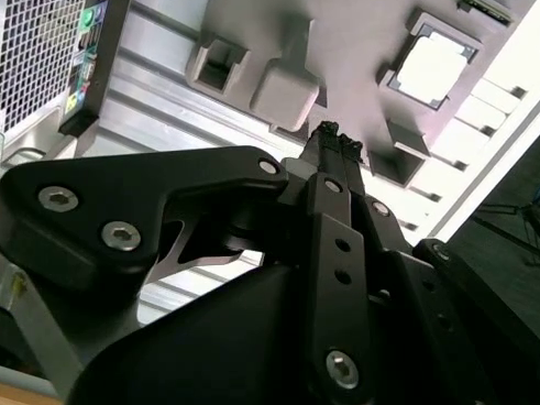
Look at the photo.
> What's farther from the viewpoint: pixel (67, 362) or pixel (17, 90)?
pixel (17, 90)
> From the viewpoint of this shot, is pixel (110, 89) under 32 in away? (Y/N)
Y
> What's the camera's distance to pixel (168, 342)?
2.5 in
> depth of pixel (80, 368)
2.6 in
